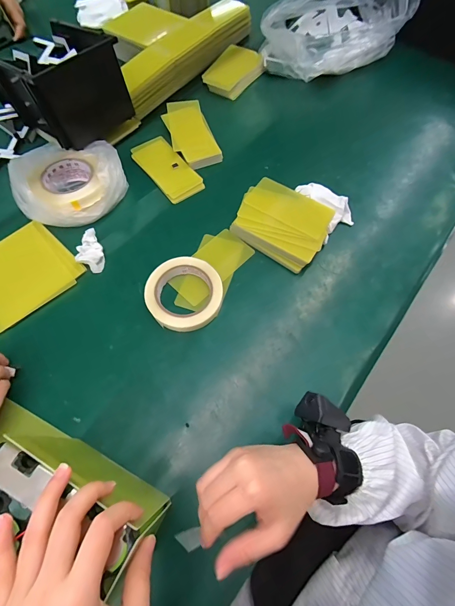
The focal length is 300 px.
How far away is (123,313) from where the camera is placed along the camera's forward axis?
17.29 inches

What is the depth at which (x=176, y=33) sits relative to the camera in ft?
2.071

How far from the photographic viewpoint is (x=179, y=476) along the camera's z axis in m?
0.358

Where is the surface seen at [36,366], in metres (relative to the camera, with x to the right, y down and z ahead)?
(-0.264, 0.088, 0.413)

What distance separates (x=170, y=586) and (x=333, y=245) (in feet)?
1.656

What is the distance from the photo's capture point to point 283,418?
38.0 centimetres

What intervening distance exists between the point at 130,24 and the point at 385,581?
1008mm

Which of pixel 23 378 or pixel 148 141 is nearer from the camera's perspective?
pixel 23 378

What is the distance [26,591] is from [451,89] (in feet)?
3.247

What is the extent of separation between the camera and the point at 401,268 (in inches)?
18.39

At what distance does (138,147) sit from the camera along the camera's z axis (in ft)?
1.872

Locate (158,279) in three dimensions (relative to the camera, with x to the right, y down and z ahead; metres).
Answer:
(-0.101, -0.035, 0.437)

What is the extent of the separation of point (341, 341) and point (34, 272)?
0.472 metres

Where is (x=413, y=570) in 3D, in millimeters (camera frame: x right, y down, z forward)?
(150, 215, 240)

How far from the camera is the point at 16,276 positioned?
458 millimetres

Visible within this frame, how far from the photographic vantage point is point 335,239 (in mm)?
496

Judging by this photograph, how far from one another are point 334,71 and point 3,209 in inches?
27.81

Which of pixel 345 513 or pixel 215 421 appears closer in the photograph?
pixel 345 513

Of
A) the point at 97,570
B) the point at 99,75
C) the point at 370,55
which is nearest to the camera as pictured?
the point at 97,570

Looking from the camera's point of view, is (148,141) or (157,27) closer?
(148,141)

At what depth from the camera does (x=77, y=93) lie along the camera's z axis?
0.474 m

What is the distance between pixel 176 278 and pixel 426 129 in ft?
1.972

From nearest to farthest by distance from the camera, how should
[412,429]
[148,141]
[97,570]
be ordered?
[97,570] → [412,429] → [148,141]
